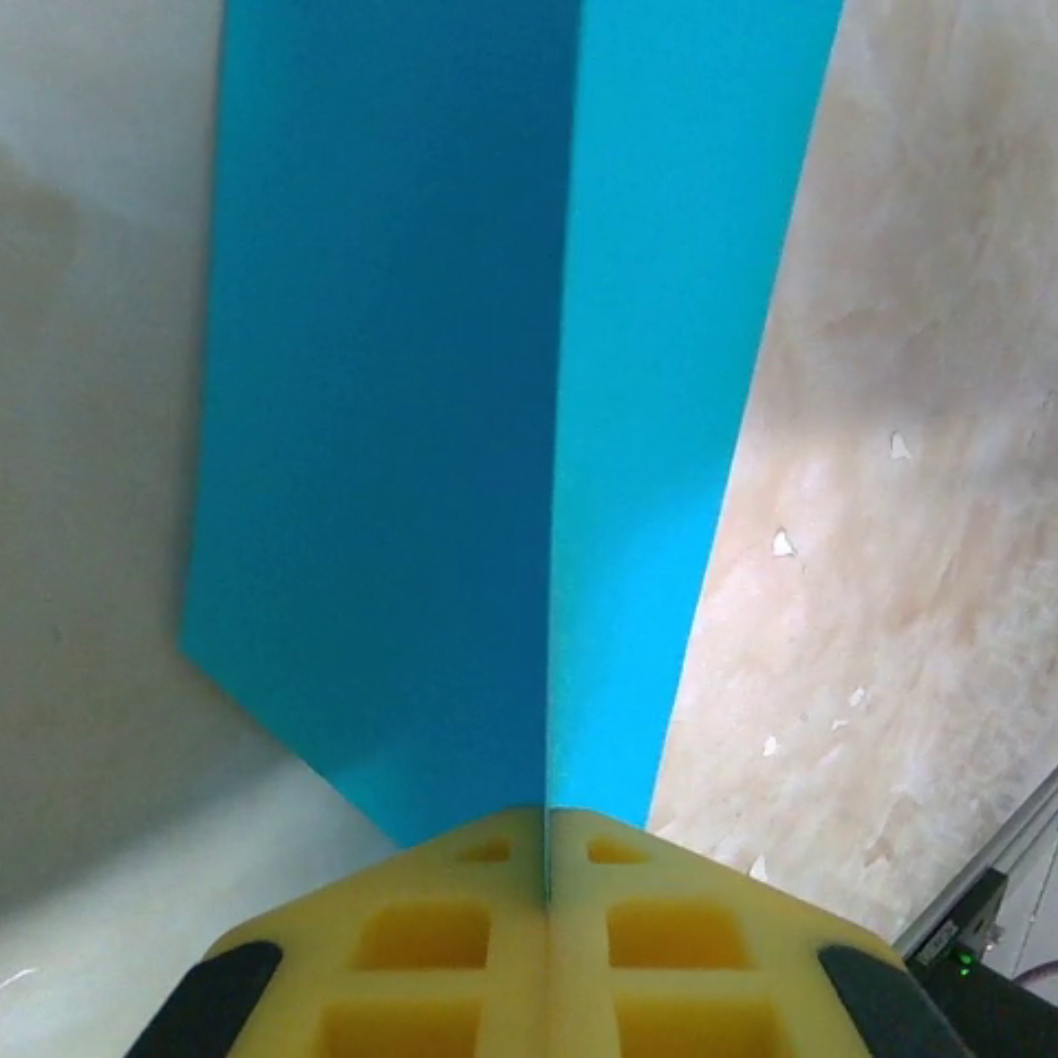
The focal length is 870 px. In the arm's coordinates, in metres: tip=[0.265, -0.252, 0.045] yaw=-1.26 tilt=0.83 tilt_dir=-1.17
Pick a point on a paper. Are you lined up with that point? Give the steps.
Paper: pixel (402, 397)
Spot straight below the gripper: (374, 738)
Error right in the picture ≈ -0.011 m (measured in the arm's xy plane; from this camera angle, the point appears right of the landing spot)
Error up in the picture ≈ 0.050 m
Picture right, in the arm's axes = (cos(yaw), sin(yaw)) = (cos(-1.26), sin(-1.26)) = (0.306, -0.952)
Picture up, in the arm's axes = (-sin(yaw), cos(yaw)) = (0.952, 0.306)
Move = error right · picture right + error up · picture up = -0.011 · (0.306, -0.952) + 0.050 · (0.952, 0.306) = (0.044, 0.026) m
Target = tip + move = (0.265, -0.252) + (0.044, 0.026) = (0.309, -0.226) m
Distance to move = √(0.044² + 0.026²) = 0.051 m
Lined up (within 0.02 m)? 0.051 ≥ 0.02, so no
